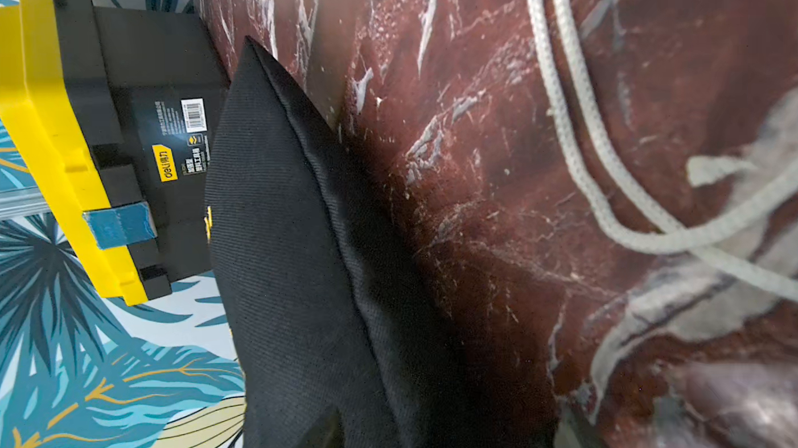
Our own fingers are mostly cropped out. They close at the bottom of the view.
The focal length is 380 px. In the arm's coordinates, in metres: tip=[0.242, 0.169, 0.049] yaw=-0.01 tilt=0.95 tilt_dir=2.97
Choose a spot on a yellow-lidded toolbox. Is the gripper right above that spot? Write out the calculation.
Yellow-lidded toolbox: at (109, 83)
Where the gripper would land: (556, 357)
Error right in the image ≈ -0.424 m
Error up in the image ≈ 0.064 m
Image right, in the arm's axes = (cos(yaw), sin(yaw)) = (cos(-0.01), sin(-0.01)) = (1.000, -0.010)
Image up, in the arm's axes = (-sin(yaw), cos(yaw)) = (0.010, 1.000)
Move = error right × image right + error up × image up = -0.424 × (1.000, -0.010) + 0.064 × (0.010, 1.000) = (-0.423, 0.068) m
Goal = tip + move = (0.242, 0.169) + (-0.423, 0.068) = (-0.181, 0.237) m
Distance to move = √((-0.423)² + 0.068²) = 0.428 m
Lined up (within 0.02 m)? 0.428 ≥ 0.02, so no
